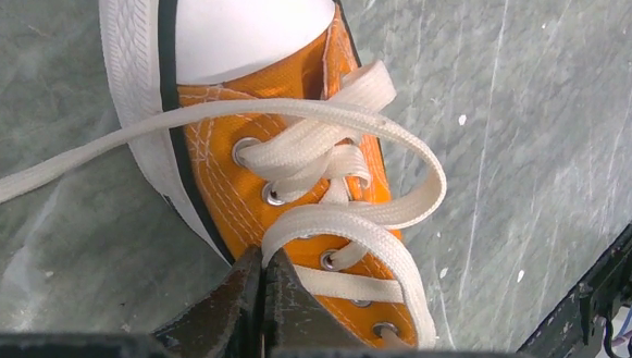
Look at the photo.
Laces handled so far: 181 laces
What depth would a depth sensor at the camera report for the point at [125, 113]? ~134 millimetres
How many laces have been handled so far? 181 laces
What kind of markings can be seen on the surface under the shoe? pale streaks and small white specks
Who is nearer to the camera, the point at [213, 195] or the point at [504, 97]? the point at [213, 195]
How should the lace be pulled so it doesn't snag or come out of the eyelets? Grip the lace firmly and pull it slowly and gently, keeping the shoe steady.
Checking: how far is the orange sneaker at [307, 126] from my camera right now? ~131 millimetres
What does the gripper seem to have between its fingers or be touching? a white shoelace
